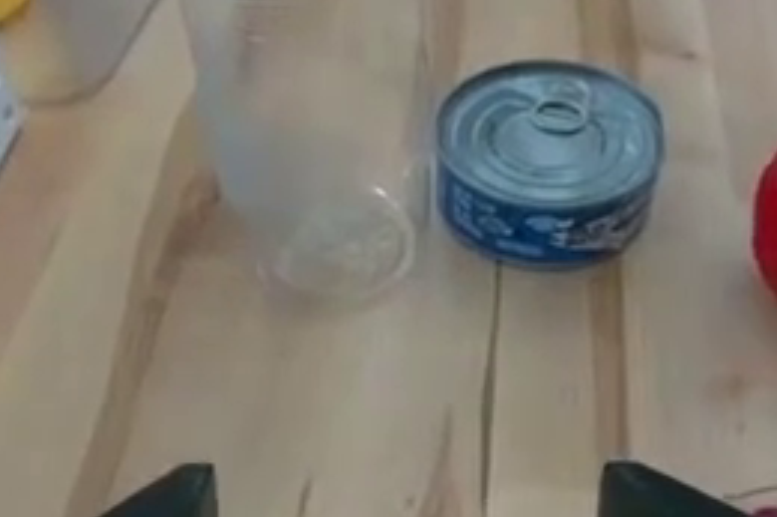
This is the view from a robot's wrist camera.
Operator: Poking the small blue-banded can at (x=545, y=124) so it moves away from the image's vertical centre line: left or right side?
Robot: Left.
Operator: Which way should the camera turn, right or left, for the small blue-banded can at (x=545, y=124) to still be visible after whatever is at the centre of the current view has left the frame?
Robot: Right.
